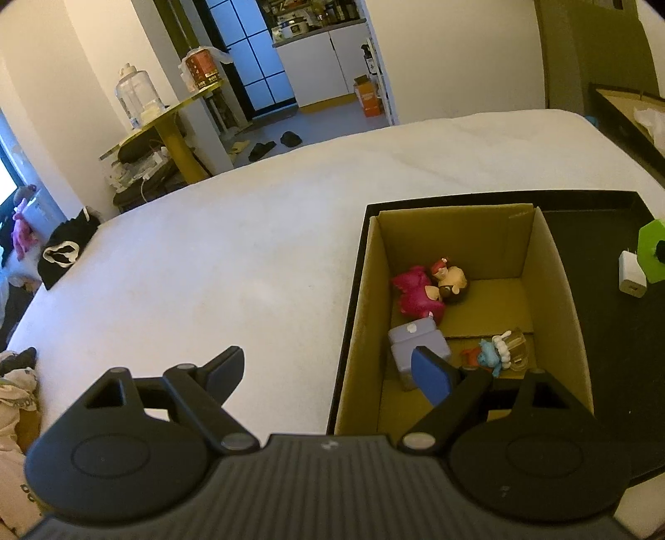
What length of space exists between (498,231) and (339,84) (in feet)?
8.73

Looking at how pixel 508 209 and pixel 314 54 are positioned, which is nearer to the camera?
pixel 508 209

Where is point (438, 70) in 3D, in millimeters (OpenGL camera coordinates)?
(556, 1035, -1225)

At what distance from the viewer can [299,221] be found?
487mm

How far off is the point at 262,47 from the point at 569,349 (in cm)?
338.8

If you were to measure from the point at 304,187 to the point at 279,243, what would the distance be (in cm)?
15.8

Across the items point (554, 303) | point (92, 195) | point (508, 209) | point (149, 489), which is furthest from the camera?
point (92, 195)

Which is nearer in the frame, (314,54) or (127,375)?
(127,375)

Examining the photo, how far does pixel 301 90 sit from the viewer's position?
2.41 m

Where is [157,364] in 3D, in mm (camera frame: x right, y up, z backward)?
(-235, -121, -367)

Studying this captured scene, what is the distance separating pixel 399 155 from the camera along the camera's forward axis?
21.43 inches

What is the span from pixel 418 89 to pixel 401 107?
13.6cm

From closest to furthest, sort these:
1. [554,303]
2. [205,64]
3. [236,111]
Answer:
[554,303]
[205,64]
[236,111]

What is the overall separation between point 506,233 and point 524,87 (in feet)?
5.36

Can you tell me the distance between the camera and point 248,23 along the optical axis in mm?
2235

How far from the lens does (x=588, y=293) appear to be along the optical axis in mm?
238

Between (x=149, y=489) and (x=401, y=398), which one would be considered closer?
(x=149, y=489)

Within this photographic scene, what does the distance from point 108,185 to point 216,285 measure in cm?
149.1

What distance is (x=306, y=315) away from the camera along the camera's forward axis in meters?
0.35

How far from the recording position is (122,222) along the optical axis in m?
0.85

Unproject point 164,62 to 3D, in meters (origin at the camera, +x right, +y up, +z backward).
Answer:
(-0.917, 1.203, -1.242)

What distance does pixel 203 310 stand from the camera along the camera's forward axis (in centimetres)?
41.2

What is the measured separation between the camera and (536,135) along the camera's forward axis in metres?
0.47
